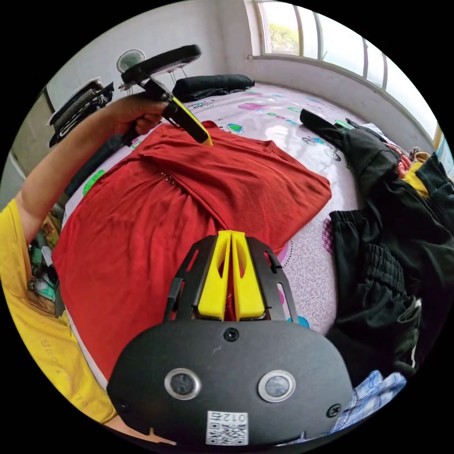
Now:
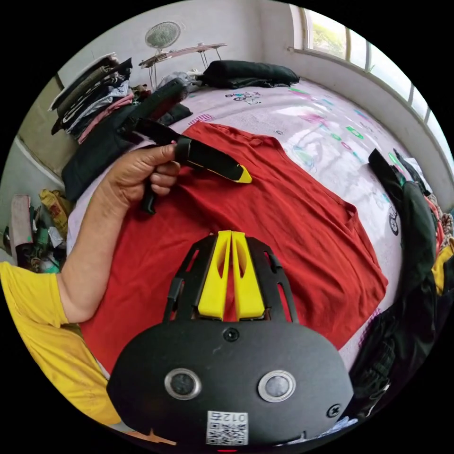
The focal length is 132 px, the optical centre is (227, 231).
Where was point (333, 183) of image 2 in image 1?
[257, 136]
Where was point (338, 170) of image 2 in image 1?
[264, 130]
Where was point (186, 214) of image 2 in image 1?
[149, 169]
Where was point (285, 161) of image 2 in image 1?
[218, 132]
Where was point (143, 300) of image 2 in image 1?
[113, 225]
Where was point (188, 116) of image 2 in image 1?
[158, 124]
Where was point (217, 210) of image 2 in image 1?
[166, 159]
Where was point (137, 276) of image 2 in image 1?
[112, 211]
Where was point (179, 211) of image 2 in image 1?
[145, 169]
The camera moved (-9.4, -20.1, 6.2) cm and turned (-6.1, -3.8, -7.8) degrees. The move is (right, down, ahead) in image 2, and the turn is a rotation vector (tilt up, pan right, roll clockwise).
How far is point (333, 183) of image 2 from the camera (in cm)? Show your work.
Same point in image 1: (257, 136)
Lens distortion: too large to triangulate
Depth: about 24.4 cm
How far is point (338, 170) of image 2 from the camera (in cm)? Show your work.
Same point in image 1: (264, 130)
Lens distortion: too large to triangulate
Depth: about 25.6 cm
